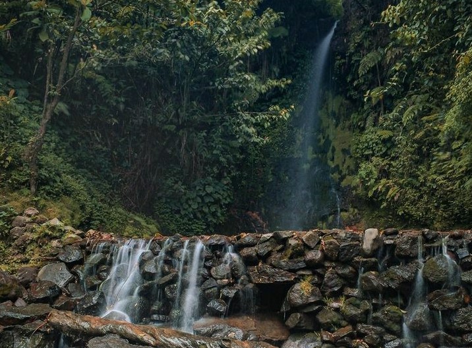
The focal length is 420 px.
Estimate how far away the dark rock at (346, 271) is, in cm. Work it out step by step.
Edges: (334, 267), (356, 278)
Physical size ≈ 38.8 cm
Apparent size = √((356 − 334)² + (278 − 267)²) = 25 px
Distance = focal length × physical size ÷ apparent size = 420 × 38.8 ÷ 25 = 651.8 cm
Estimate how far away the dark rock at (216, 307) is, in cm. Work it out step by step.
Edges: (206, 307), (227, 307)
Physical size ≈ 33.6 cm
Apparent size = 227 − 206 = 21 px
Distance = focal length × physical size ÷ apparent size = 420 × 33.6 ÷ 21 = 672.0 cm
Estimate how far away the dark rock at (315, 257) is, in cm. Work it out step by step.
Edges: (304, 257), (324, 257)
Physical size ≈ 31.5 cm
Apparent size = 324 − 304 = 20 px
Distance = focal length × physical size ÷ apparent size = 420 × 31.5 ÷ 20 = 661.5 cm
